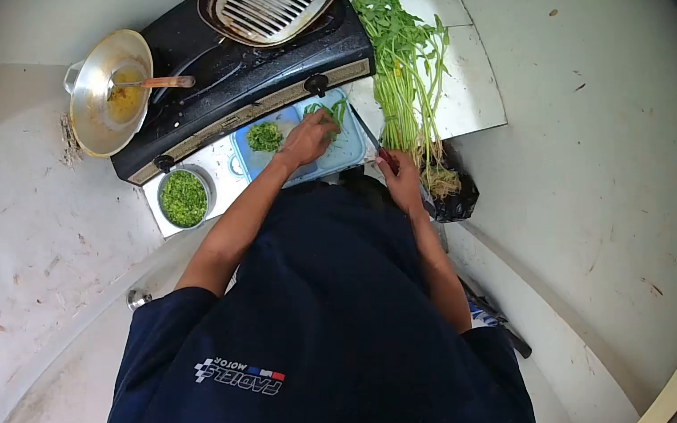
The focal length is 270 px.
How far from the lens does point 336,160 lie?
2.202 feet

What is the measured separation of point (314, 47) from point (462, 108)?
413 millimetres

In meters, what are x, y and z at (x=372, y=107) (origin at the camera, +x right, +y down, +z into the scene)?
(0.087, -0.262, 0.648)

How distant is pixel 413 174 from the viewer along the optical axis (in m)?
0.555

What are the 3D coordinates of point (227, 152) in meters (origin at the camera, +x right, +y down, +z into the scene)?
(-0.292, -0.159, 0.673)

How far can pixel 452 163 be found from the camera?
1.152 meters

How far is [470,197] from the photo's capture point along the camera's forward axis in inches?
41.68

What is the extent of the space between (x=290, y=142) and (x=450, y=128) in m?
0.421

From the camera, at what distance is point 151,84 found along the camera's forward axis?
1.258 ft

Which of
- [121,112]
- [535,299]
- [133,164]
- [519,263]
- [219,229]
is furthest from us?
[519,263]

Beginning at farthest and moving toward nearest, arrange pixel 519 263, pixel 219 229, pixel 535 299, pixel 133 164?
pixel 519 263 > pixel 535 299 > pixel 133 164 > pixel 219 229

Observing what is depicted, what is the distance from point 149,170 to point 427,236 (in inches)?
27.19

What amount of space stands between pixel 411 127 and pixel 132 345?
705mm

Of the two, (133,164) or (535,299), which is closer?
(133,164)

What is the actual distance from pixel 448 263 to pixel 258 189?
36.7 centimetres

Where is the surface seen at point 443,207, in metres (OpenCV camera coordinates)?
(0.442, -0.020, 1.100)

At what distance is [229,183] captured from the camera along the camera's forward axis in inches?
27.14

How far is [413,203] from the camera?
53.8 centimetres

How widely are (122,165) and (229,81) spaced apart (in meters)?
0.374

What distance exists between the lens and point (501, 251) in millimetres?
879

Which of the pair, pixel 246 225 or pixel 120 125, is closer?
pixel 246 225

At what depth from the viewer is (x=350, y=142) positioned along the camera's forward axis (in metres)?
0.663

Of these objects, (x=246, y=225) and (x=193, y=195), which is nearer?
(x=246, y=225)
